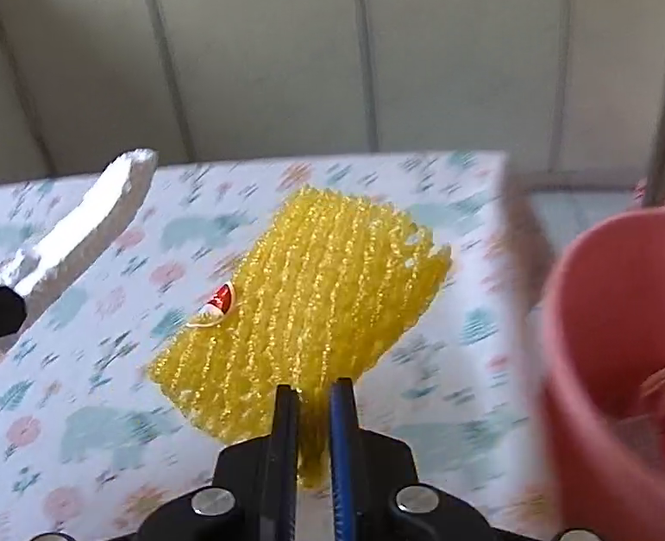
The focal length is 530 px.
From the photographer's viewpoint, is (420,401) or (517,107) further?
(517,107)

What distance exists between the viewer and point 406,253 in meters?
0.137

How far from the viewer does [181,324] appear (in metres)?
0.305

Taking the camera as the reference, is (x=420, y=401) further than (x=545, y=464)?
Yes

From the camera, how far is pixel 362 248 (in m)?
0.141

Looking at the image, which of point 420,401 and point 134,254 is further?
point 134,254

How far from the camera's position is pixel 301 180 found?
0.388 metres

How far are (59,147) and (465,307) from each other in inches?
44.83

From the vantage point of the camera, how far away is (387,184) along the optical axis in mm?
376

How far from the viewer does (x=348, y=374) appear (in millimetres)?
125

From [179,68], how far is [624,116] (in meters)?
0.937

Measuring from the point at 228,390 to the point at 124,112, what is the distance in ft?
3.552

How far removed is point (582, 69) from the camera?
929mm

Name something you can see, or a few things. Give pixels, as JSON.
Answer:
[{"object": "yellow foam fruit net", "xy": [309, 314]}]

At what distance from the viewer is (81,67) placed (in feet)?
3.219

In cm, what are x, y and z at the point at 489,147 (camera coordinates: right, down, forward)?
(33.6, -25.9, 107.9)

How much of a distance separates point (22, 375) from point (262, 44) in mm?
838

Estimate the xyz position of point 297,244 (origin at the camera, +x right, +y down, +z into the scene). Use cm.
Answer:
(-1.0, -0.7, 14.8)
